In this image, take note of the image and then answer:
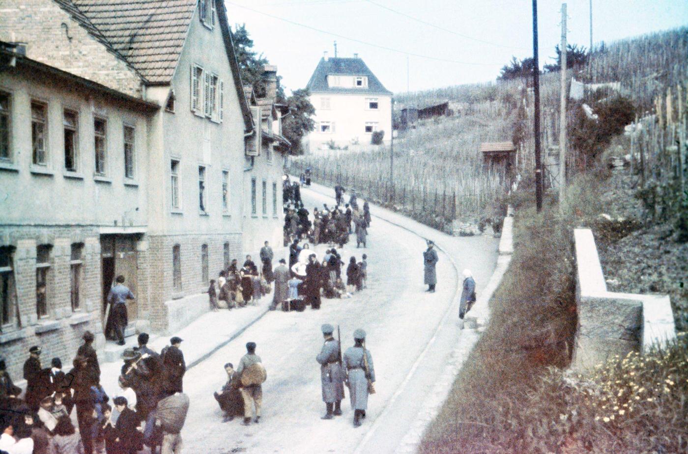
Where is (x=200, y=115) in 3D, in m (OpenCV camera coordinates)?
(-4.71, -3.66, 24.42)

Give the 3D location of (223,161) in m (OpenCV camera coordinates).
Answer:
(-4.38, -2.38, 27.08)

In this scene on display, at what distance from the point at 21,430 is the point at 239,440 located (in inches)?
179

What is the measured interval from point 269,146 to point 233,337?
51.3 feet

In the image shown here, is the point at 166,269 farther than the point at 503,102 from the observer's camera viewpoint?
No

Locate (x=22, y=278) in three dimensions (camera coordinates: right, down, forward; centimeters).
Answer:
(-589, 94, 1362)

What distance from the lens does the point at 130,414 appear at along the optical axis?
10.7 metres

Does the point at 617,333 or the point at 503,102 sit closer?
the point at 617,333

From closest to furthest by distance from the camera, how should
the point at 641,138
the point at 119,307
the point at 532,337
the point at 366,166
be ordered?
1. the point at 532,337
2. the point at 641,138
3. the point at 119,307
4. the point at 366,166

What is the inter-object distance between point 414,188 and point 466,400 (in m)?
40.8

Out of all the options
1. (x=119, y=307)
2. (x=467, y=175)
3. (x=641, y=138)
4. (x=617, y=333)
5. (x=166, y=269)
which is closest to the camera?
(x=617, y=333)

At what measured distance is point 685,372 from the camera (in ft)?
25.0

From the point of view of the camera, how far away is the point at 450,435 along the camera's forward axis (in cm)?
979

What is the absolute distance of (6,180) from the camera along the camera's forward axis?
43.3 ft

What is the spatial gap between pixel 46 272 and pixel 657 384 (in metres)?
11.9

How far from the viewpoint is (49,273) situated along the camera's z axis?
49.8 ft

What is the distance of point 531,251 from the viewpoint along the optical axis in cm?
2020

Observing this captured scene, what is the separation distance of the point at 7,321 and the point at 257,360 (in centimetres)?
436

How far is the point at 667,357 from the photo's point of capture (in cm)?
787

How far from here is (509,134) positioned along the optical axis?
57219mm

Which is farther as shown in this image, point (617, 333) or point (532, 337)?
point (532, 337)

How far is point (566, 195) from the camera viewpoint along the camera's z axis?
23.8 m

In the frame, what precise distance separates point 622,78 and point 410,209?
25.4 m
